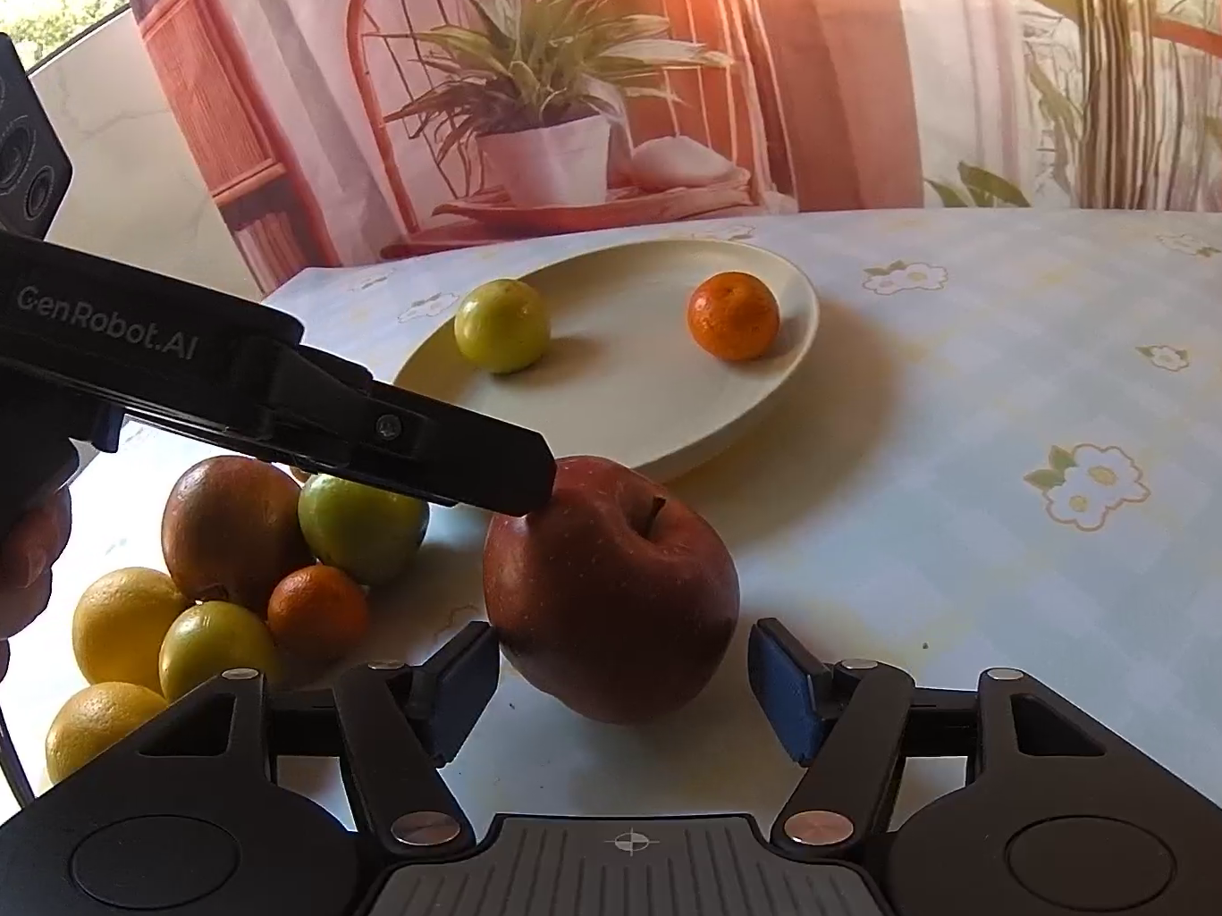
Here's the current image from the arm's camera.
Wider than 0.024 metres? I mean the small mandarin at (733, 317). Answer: yes
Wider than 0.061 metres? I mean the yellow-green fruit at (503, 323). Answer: no
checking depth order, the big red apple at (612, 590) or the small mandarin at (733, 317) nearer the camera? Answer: the big red apple
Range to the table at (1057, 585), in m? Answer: ~0.163 metres
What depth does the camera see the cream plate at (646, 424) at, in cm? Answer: ~26.4 centimetres
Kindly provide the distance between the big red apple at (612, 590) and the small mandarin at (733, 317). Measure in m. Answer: ~0.173 metres
